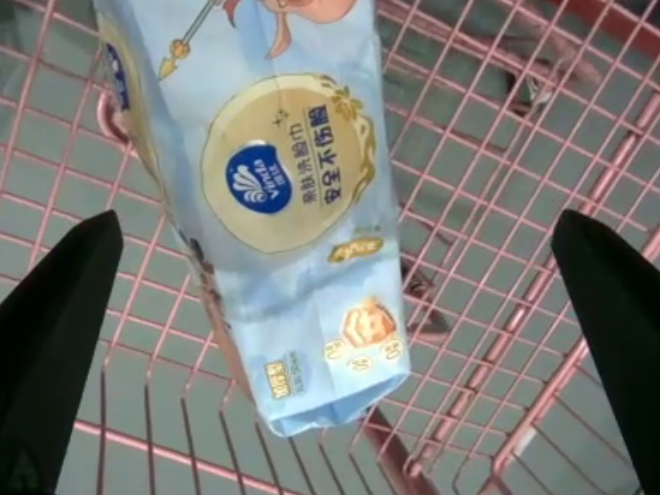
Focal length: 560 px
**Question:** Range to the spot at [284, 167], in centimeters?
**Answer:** 17.3

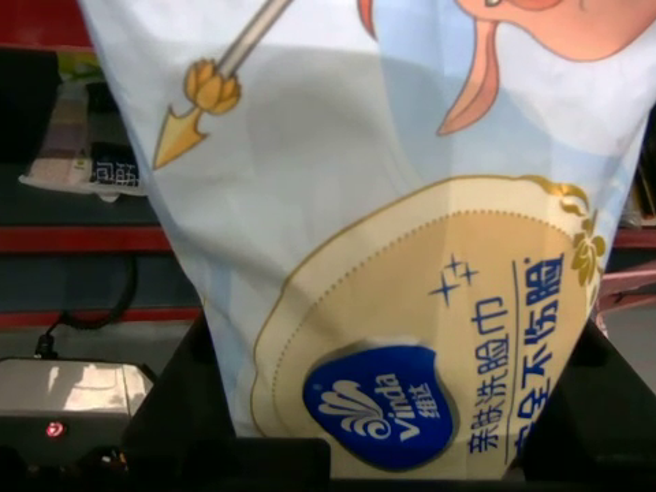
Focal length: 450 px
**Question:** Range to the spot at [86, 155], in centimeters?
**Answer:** 63.7

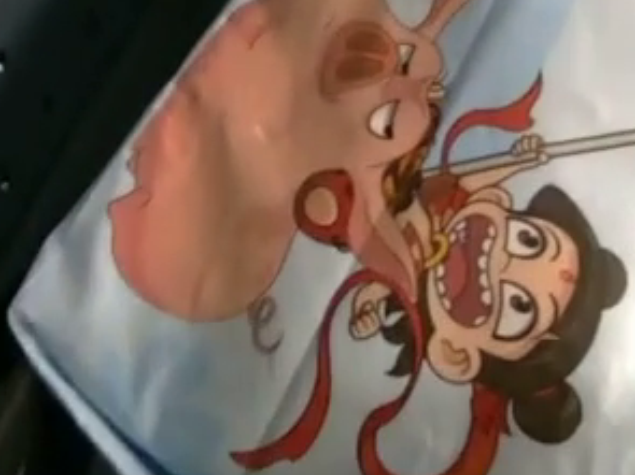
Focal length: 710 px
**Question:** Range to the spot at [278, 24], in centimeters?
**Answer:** 9.3

